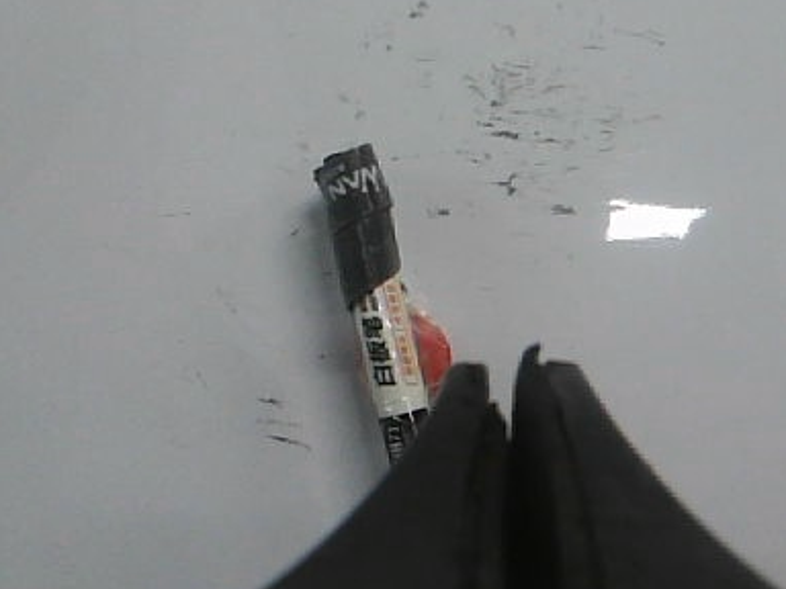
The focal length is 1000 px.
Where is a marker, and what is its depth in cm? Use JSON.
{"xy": [351, 180], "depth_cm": 30.0}
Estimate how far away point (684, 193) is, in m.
0.328
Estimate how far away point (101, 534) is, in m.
0.323
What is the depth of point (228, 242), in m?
0.328
